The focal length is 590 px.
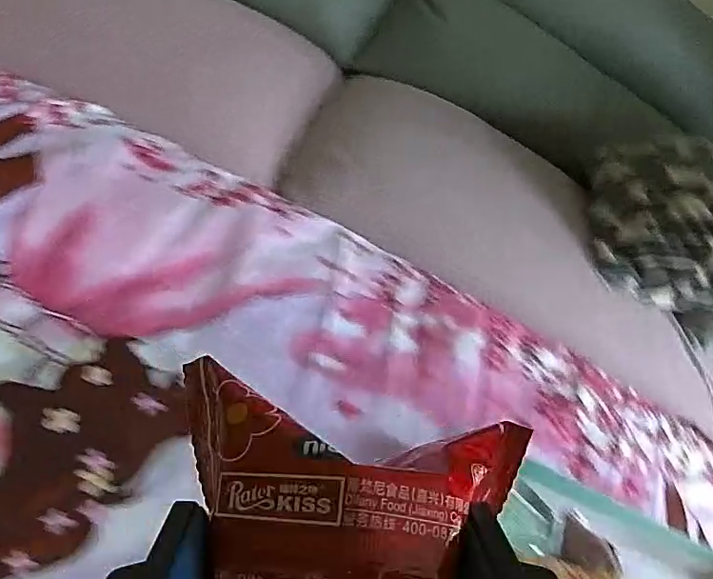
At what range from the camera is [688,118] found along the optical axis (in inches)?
41.09

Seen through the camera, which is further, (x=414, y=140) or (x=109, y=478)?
(x=414, y=140)

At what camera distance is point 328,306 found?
377 millimetres

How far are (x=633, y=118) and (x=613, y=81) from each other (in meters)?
0.082

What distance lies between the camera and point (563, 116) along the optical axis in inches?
38.00

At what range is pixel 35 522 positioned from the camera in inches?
7.55

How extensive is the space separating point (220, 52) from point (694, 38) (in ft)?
3.129

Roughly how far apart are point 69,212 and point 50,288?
6.2cm

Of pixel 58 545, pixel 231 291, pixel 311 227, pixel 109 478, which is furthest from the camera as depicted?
pixel 311 227

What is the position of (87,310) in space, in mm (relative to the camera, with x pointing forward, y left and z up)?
(281, 139, -8)

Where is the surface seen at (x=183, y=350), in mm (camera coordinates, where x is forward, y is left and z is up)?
(294, 90, -31)

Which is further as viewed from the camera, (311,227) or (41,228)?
(311,227)

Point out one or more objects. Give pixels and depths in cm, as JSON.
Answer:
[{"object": "red snack packet", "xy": [343, 521], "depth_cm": 10.0}]

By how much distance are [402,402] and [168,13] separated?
0.613 metres

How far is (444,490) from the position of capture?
10.8 cm

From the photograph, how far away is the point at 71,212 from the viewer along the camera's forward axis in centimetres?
32.0

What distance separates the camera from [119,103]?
472 mm

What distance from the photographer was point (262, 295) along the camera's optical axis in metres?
0.354
